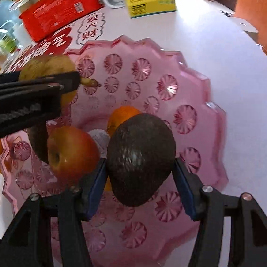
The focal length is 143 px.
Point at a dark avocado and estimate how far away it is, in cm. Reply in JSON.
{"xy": [141, 156], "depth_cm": 9.0}
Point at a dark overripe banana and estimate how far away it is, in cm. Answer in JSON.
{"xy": [39, 143], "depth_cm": 14.9}
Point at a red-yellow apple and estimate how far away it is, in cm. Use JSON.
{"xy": [72, 152], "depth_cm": 12.2}
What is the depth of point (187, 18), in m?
0.282
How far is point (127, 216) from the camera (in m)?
0.120
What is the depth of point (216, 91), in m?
0.192
